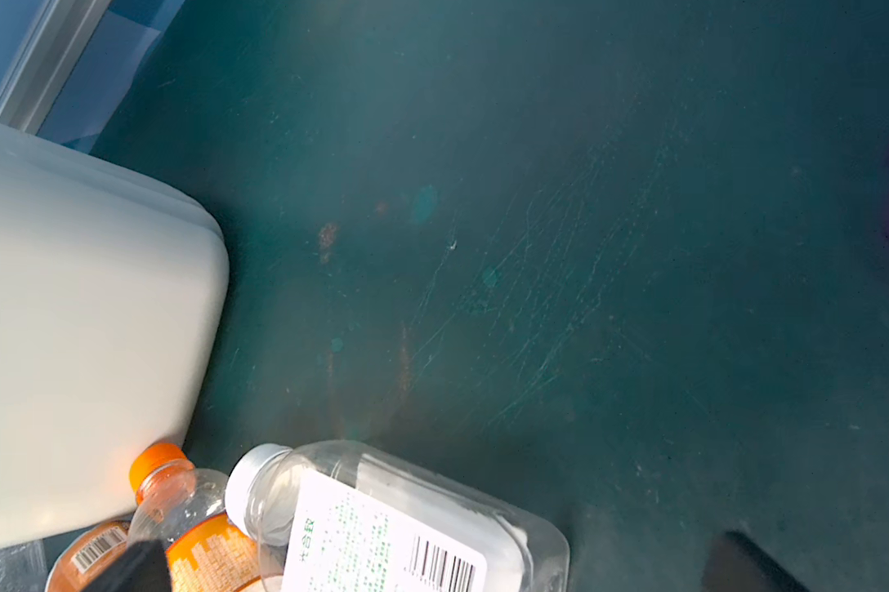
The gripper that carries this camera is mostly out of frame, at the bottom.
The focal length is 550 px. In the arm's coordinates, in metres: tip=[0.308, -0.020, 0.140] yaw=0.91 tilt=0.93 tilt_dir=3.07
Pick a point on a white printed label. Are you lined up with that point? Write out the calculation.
White printed label: pixel (383, 582)
Spot straight below the gripper: (634, 483)
Error right in the image ≈ -0.083 m
Error up in the image ≈ -0.034 m
Image right, in the arm's axes = (cos(yaw), sin(yaw)) = (cos(0.91), sin(0.91)) = (0.614, 0.790)
Image up, in the arm's axes = (-sin(yaw), cos(yaw)) = (-0.790, 0.614)
Move = error right · image right + error up · image up = -0.083 · (0.614, 0.790) + (-0.034) · (-0.790, 0.614) = (-0.024, -0.086) m
Target = tip + move = (0.308, -0.020) + (-0.024, -0.086) = (0.284, -0.106) m
Length of the move = √((-0.024)² + (-0.086)²) = 0.089 m
Lined up (within 0.02 m)? 0.089 ≥ 0.02, so no
